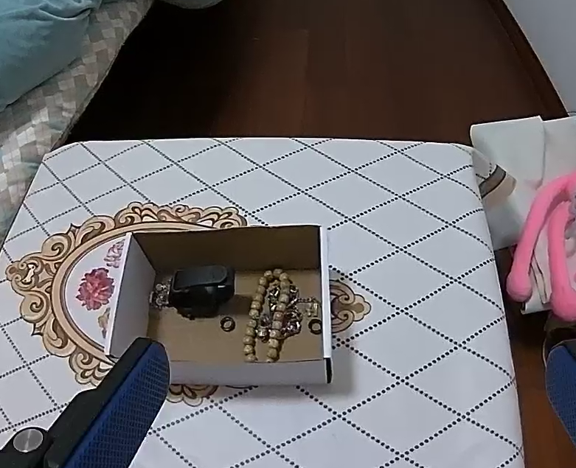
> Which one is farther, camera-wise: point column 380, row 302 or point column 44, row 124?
Point column 44, row 124.
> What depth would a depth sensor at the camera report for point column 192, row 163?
0.543 metres.
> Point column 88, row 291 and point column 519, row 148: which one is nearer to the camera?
Point column 88, row 291.
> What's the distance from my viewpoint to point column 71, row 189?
0.540 metres.
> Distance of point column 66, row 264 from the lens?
0.477 metres.
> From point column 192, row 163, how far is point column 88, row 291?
0.197 metres.
